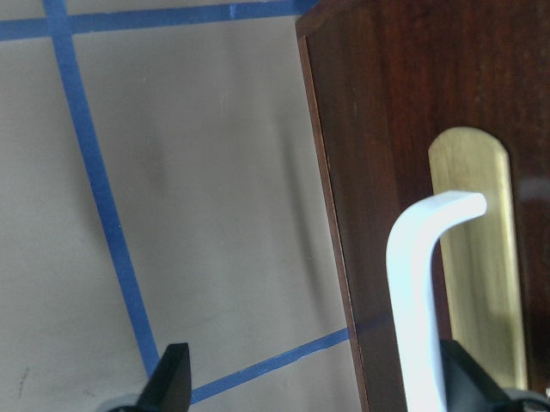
Where along the depth axis is pixel (142, 286), counting from the camera? Answer in centimeters.
24.9
Where along the depth axis is pixel (365, 340), counting from the camera? Answer in centimeters.
28.2
Where along the depth axis is pixel (524, 173), counting from the camera? Answer in centimeters.
12.9
Where along the depth axis is pixel (192, 224), counting from the camera? Answer in centimeters.
25.7
